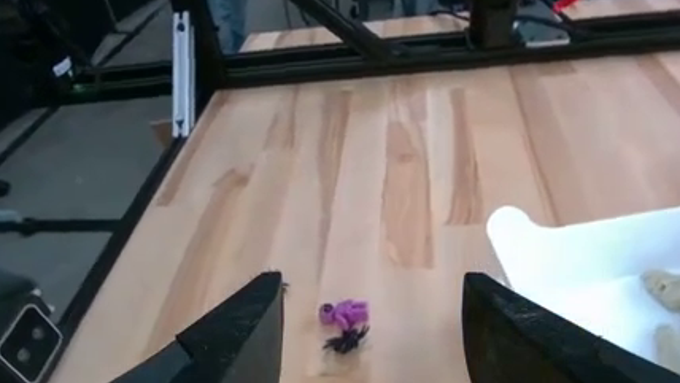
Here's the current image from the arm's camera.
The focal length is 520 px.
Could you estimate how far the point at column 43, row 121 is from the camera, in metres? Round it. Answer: 2.67 metres
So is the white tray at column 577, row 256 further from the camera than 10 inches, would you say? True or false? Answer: true
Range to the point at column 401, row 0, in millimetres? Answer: 2653 millimetres
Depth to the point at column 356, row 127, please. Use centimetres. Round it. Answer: 57 centimetres
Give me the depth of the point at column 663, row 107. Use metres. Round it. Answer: 0.52 metres
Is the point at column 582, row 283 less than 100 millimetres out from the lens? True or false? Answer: false
